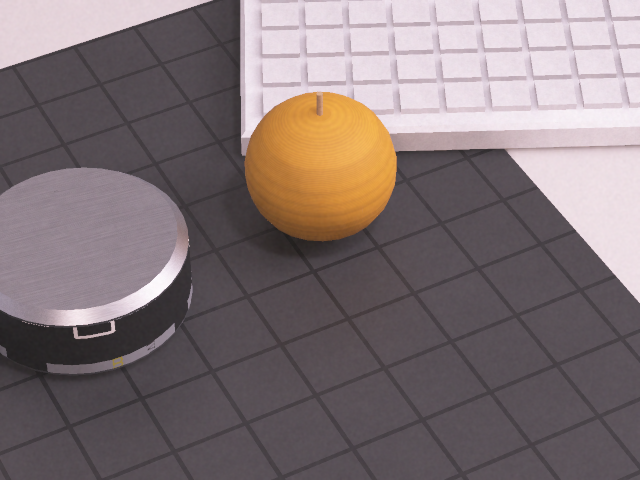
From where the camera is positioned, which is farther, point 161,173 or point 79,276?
point 161,173

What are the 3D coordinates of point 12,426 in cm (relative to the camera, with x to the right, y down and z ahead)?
(-11.3, 6.8, 77.2)

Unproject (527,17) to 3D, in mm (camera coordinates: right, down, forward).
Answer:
(90, -97, 913)

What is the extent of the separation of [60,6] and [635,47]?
0.847 feet

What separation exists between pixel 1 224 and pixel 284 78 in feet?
0.495

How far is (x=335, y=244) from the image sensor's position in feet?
2.750

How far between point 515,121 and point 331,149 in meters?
0.103

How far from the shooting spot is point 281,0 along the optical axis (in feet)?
3.035

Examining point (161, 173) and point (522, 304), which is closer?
point (522, 304)

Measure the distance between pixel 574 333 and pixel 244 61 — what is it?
0.645ft

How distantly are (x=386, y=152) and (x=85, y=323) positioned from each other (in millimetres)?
138

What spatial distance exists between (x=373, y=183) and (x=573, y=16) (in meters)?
0.156

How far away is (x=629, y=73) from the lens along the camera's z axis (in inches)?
34.88

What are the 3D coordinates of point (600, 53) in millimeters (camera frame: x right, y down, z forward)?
(119, -79, 895)

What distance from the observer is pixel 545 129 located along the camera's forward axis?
2.850 ft

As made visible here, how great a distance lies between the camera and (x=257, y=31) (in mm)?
913

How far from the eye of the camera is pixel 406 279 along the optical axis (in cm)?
82.4

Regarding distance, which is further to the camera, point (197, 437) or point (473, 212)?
point (473, 212)

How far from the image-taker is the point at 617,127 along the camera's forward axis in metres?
0.869

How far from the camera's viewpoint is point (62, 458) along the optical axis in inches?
29.95

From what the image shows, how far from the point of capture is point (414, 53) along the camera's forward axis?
2.951 ft
